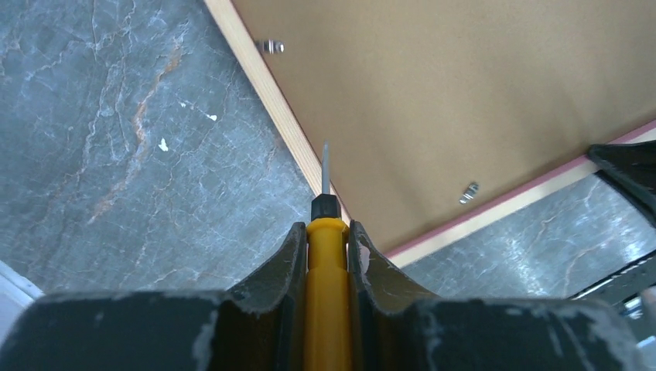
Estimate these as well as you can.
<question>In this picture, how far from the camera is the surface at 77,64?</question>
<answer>24.8cm</answer>
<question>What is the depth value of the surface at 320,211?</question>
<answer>13.7cm</answer>
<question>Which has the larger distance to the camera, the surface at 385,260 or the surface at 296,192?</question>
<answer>the surface at 296,192</answer>
